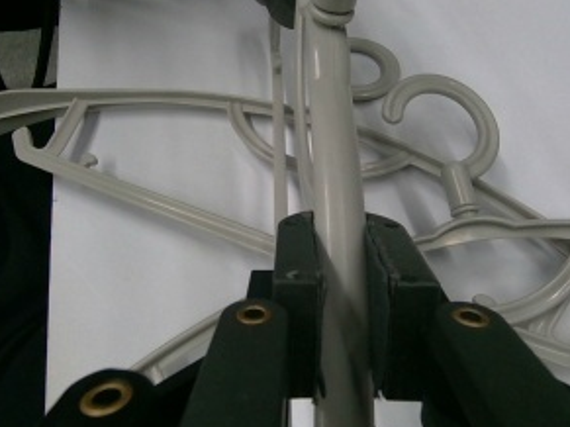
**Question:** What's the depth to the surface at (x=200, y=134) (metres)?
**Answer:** 0.277 metres.

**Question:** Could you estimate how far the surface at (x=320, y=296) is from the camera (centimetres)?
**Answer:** 7.7 centimetres.

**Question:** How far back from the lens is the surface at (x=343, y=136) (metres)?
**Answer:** 0.115 metres.

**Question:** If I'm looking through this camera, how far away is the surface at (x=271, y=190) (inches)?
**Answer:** 9.9 inches.

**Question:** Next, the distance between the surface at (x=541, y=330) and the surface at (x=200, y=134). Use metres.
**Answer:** 0.218 metres.

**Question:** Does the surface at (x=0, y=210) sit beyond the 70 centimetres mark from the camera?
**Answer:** No.

